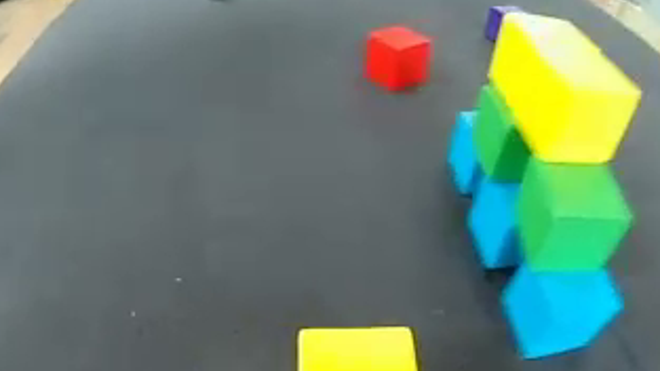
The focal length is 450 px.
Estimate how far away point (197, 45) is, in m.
0.307
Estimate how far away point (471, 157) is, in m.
0.203
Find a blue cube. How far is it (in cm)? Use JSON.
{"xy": [557, 310], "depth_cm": 14.1}
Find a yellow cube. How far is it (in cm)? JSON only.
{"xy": [570, 100], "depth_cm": 12.5}
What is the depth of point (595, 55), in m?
0.141
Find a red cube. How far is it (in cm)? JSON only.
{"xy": [397, 51], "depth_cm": 25.6}
